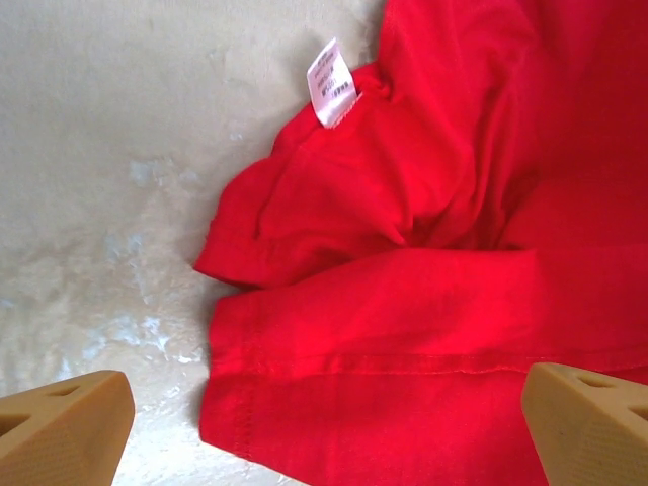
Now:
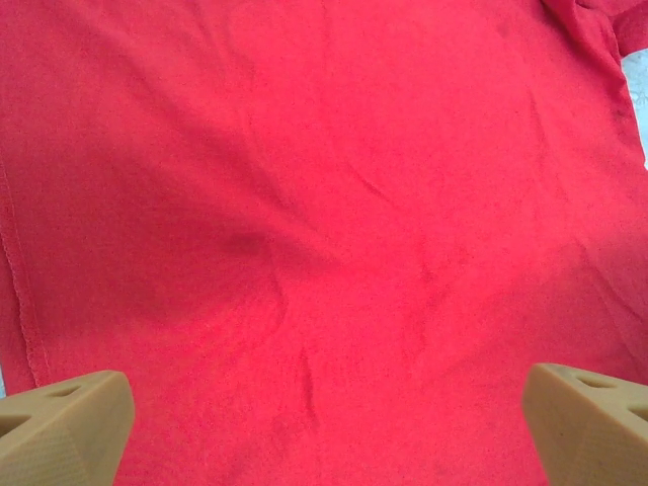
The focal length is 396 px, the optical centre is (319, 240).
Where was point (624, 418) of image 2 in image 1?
on the gripper
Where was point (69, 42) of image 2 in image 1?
out of view
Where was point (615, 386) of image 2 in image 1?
on the gripper
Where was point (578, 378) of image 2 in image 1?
on the gripper
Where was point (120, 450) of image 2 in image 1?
on the gripper
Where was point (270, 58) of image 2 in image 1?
out of view
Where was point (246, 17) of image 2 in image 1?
out of view
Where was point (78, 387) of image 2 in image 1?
on the gripper
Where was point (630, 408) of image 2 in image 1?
on the gripper
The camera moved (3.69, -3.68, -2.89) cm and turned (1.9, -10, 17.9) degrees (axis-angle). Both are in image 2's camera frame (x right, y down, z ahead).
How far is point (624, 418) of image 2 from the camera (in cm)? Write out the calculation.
Match in image 1: it moves with the camera, so can't triangulate
Estimated depth ≈ 6.5 cm
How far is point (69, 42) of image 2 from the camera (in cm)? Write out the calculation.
Match in image 1: out of view, so can't triangulate
Estimated depth ≈ 20.6 cm
